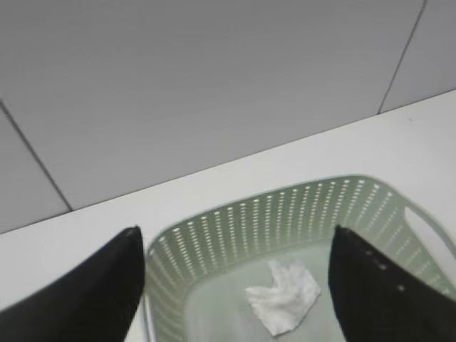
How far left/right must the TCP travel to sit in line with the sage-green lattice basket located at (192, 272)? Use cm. 3.9 to the left
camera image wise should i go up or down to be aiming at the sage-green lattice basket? down
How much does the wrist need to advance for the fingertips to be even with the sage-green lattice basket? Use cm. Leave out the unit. 18.7
